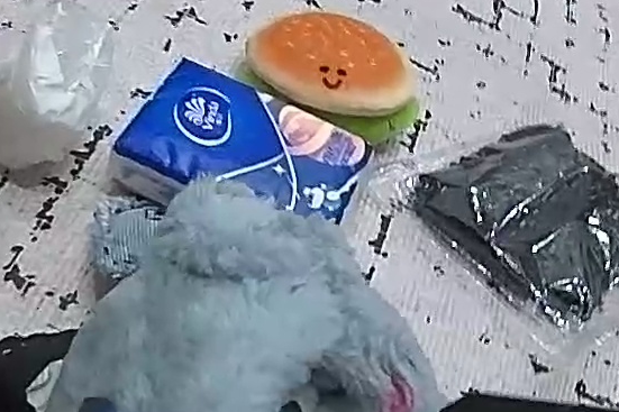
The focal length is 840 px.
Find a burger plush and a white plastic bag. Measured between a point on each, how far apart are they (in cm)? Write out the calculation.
Burger plush: pixel (334, 63), depth ≈ 27.5 cm
White plastic bag: pixel (42, 97), depth ≈ 23.4 cm
Gap in the image plane ≈ 9.2 cm
Depth gap = 27.5 - 23.4 = 4.1 cm
Straight-line distance = √(gap in the image plane² + depth gap²) = √(9.2² + 4.1²) = 10.1 cm
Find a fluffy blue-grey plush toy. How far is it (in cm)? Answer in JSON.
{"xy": [215, 358], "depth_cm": 14.7}
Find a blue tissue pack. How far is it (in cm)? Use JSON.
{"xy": [236, 139], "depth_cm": 25.5}
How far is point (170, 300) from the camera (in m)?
0.159
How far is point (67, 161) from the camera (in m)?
0.269
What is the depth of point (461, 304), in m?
0.258
